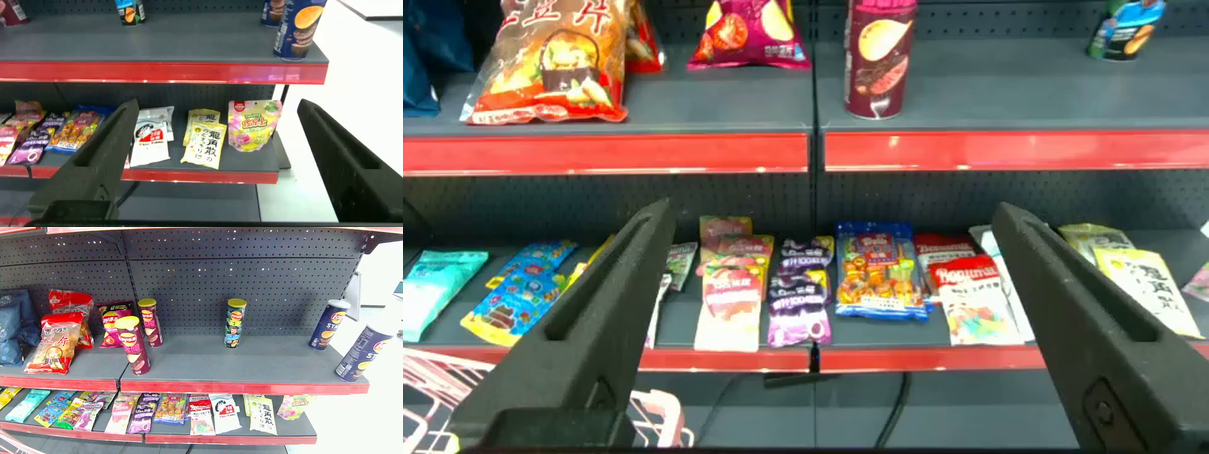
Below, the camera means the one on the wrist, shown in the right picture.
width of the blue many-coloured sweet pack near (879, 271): 15 centimetres
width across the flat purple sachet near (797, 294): 11 centimetres
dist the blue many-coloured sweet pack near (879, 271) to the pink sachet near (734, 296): 27 centimetres
